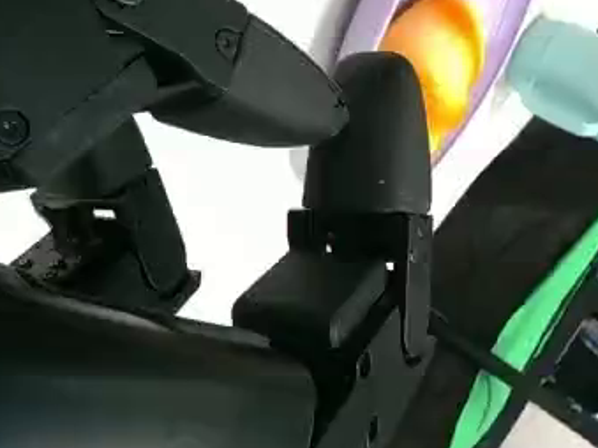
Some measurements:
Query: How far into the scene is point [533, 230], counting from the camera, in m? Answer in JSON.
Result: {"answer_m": 0.981}
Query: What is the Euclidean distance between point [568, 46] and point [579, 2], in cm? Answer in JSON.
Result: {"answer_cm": 14.2}
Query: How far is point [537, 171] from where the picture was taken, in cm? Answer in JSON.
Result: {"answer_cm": 101.6}
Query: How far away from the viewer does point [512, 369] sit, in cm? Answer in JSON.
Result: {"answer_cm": 89.2}
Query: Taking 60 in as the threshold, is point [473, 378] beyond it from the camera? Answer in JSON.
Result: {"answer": false}
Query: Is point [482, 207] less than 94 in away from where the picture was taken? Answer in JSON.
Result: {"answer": true}
